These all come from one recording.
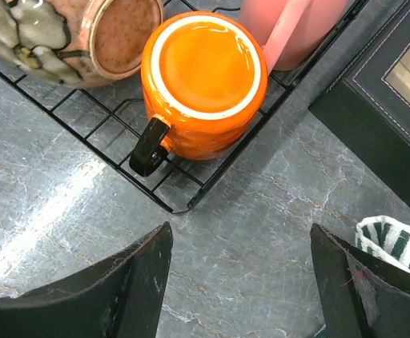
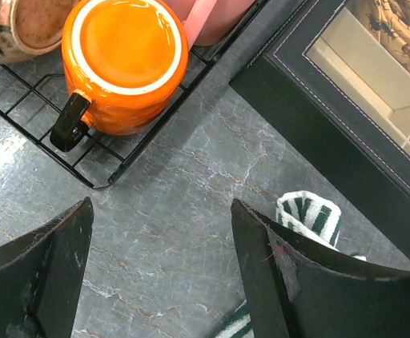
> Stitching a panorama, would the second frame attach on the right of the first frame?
yes
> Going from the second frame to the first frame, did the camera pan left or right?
left
